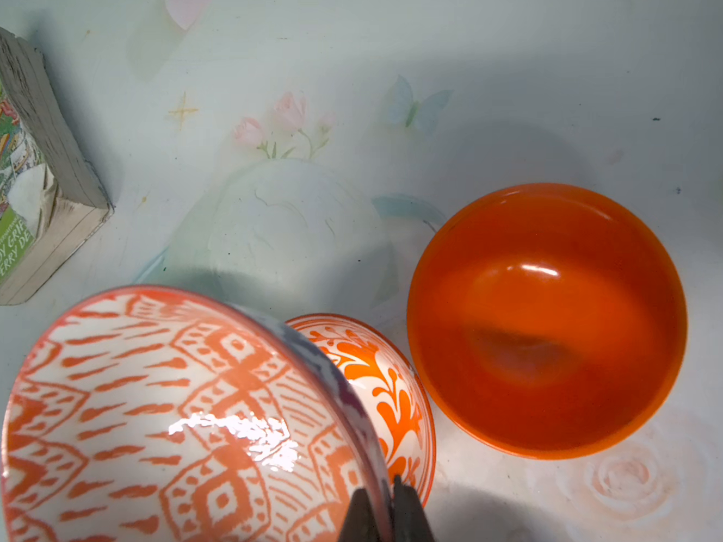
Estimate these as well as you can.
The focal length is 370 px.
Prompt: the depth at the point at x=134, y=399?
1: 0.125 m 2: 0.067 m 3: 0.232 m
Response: 1

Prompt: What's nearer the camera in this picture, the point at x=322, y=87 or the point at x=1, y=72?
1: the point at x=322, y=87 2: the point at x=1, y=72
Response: 1

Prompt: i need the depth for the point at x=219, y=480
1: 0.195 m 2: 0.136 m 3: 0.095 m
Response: 2

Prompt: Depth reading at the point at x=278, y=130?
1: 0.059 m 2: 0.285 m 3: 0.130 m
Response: 2

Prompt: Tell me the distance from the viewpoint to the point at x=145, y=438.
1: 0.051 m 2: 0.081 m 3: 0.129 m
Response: 3

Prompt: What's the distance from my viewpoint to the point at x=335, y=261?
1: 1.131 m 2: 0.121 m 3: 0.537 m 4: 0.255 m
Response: 4

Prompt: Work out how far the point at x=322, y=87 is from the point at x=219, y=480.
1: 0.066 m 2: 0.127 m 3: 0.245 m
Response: 3

